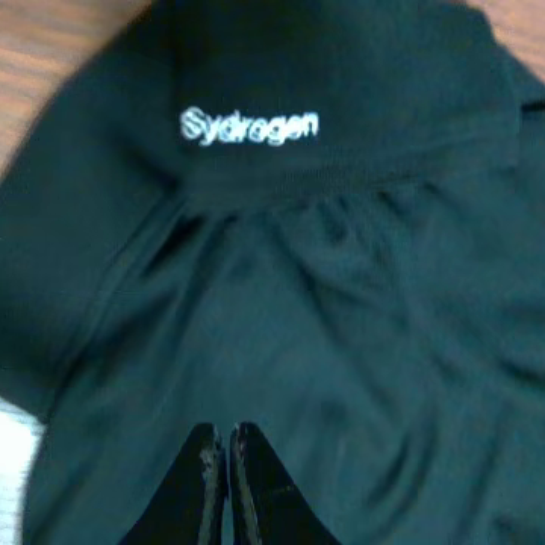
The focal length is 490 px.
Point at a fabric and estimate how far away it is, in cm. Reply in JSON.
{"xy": [391, 277], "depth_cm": 23.3}
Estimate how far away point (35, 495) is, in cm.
22.2
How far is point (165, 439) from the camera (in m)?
0.230
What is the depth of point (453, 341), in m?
0.252
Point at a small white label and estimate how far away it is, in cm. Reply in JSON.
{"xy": [229, 129], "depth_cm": 17.8}
